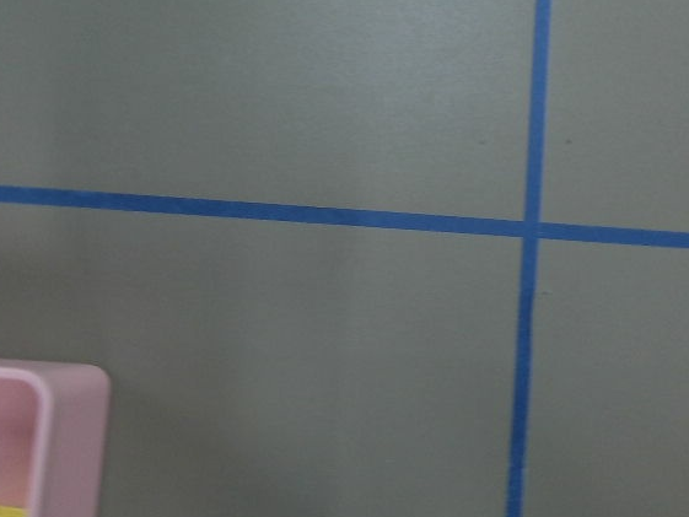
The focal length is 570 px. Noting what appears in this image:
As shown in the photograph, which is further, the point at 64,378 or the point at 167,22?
the point at 167,22

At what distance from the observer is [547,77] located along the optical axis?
0.360 m

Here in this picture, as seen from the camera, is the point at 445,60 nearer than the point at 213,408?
No

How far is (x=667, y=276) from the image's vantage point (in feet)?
1.169

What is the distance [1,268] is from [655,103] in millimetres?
411

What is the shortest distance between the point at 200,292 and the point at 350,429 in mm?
120

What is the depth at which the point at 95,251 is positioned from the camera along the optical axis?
1.081 ft

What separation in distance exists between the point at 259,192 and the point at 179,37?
0.106 meters

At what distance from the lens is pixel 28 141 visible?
331mm

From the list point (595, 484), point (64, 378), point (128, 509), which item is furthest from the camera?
point (595, 484)

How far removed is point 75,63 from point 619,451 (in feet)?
1.323

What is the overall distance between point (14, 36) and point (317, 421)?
0.291 m

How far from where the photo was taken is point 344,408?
33.5cm

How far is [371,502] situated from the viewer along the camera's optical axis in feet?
1.087

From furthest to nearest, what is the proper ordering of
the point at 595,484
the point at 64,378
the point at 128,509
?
the point at 595,484, the point at 128,509, the point at 64,378

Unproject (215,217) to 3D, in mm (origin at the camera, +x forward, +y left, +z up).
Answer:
(337, 77, 24)

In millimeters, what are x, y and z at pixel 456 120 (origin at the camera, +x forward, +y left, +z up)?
(353, -69, 85)

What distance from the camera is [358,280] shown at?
13.42 inches

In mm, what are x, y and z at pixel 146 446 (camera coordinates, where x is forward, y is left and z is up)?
(323, 114, -108)

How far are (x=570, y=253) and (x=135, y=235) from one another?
0.865 feet

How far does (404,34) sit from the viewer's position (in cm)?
35.4

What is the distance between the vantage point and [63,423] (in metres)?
0.240
